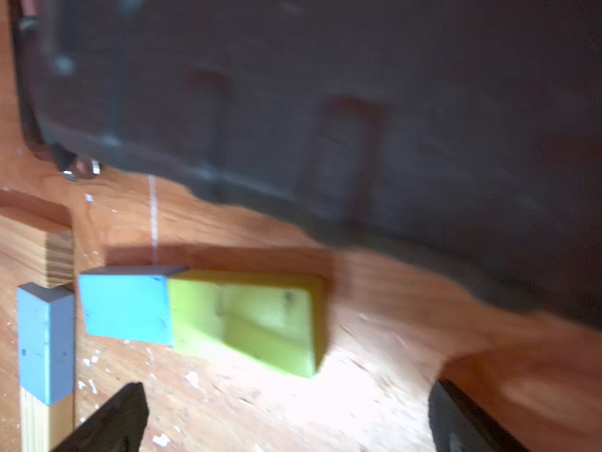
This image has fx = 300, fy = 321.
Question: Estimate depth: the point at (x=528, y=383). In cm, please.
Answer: 9.1 centimetres

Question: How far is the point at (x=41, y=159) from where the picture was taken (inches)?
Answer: 6.2 inches

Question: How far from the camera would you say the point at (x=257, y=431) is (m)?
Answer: 0.130 metres

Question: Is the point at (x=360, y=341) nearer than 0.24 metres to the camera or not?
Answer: yes

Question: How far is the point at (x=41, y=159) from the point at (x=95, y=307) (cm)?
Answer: 8.4 centimetres

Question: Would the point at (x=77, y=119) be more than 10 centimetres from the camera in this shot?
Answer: no

